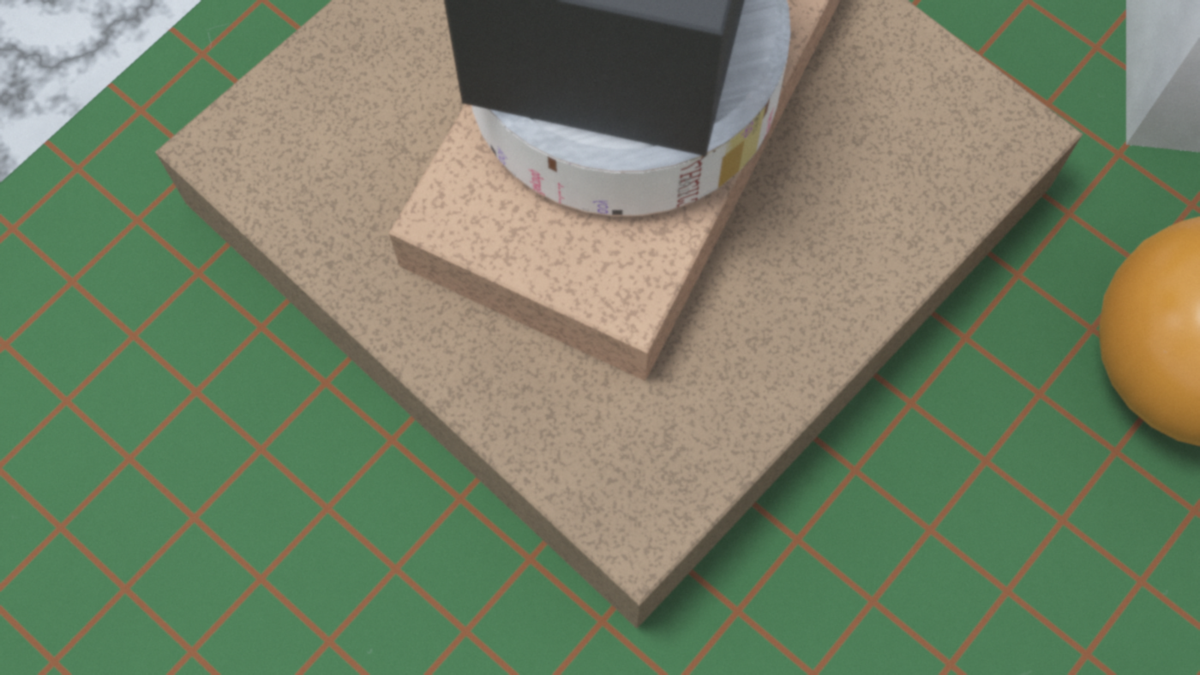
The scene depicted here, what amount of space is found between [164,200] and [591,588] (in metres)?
0.18

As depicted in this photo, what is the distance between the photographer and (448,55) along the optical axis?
45.9cm

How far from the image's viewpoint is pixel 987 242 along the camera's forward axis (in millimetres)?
454

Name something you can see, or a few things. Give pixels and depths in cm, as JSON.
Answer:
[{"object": "box", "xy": [753, 331], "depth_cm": 42.9}]

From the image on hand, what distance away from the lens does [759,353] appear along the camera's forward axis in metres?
0.43

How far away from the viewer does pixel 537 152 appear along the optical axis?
0.39 meters

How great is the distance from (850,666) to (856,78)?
0.17 meters

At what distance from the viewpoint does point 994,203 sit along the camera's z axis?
17.41 inches

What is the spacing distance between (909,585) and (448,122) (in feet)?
0.62

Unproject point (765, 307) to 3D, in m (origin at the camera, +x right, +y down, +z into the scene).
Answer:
(0.046, -0.008, 0.431)

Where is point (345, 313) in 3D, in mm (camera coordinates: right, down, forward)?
(-71, -7, 431)

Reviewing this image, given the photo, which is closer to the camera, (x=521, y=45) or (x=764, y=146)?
(x=521, y=45)

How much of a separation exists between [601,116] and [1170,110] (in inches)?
7.70

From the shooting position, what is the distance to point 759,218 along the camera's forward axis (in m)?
0.44

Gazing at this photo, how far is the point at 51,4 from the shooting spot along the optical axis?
1207 millimetres

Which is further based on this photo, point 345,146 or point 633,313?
point 345,146

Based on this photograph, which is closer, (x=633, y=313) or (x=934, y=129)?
(x=633, y=313)

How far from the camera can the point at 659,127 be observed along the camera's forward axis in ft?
1.22
